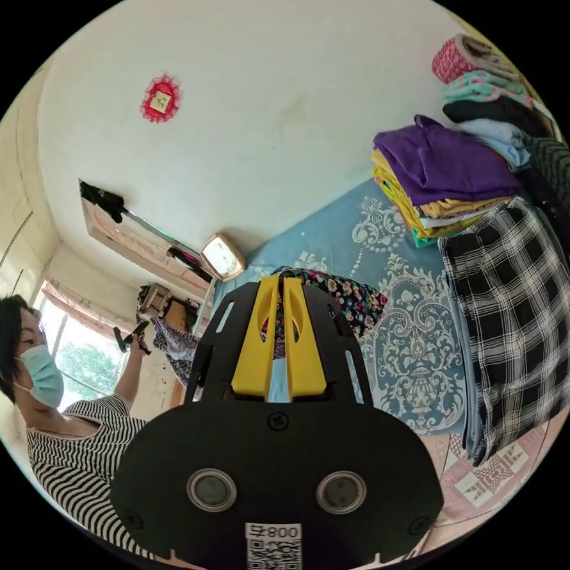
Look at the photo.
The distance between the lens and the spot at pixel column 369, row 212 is 27.4 in.
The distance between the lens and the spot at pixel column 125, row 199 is 40.7 in.
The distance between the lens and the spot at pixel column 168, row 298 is 95.0 in.
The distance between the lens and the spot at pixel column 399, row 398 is 13.1 in.
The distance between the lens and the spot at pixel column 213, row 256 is 57.3 in.
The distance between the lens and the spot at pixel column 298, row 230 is 41.3 in.
